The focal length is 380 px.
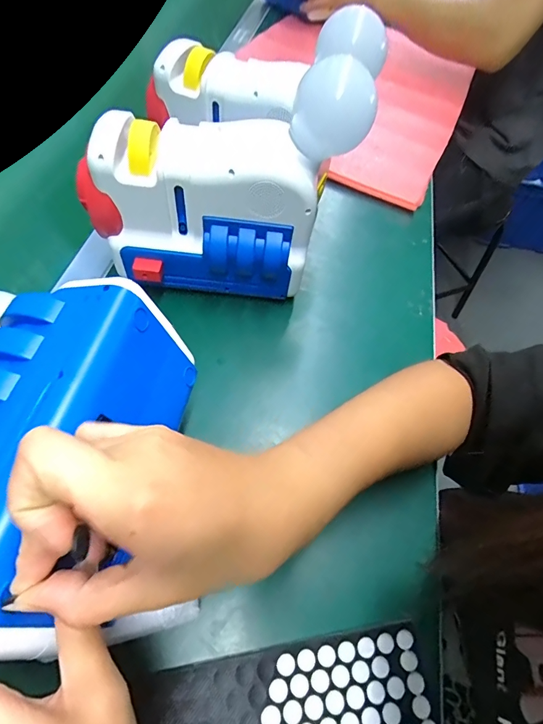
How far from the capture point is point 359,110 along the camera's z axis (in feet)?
0.892

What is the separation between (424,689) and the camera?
0.805 feet

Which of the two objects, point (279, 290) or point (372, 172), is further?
point (372, 172)

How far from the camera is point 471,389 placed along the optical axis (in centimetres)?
26.7

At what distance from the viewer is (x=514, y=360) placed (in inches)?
10.20

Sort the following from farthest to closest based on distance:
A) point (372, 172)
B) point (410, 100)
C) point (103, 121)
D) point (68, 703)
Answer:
point (410, 100)
point (372, 172)
point (103, 121)
point (68, 703)

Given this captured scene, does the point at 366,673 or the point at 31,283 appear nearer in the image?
the point at 366,673

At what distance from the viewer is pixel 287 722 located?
0.231m

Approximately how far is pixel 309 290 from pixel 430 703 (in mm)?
349

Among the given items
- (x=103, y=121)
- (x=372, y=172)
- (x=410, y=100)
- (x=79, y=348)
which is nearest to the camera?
(x=79, y=348)

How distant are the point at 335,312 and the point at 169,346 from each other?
212mm

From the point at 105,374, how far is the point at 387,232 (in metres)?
0.395

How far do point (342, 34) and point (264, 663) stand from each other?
1.575 feet

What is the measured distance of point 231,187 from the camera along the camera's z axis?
11.64 inches

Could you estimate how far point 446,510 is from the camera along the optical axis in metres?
0.297

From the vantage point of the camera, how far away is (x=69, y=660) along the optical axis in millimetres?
152

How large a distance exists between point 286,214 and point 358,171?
0.260 metres

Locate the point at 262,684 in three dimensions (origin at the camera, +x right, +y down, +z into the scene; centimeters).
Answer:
(-0.6, 20.2, 23.8)

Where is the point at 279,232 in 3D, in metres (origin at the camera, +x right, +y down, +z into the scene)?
(0.007, -0.111, 0.326)

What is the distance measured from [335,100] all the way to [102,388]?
25.0cm

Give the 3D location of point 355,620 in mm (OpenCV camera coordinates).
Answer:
(56, 174, 257)

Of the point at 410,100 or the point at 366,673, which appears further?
the point at 410,100

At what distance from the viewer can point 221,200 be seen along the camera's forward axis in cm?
30.7
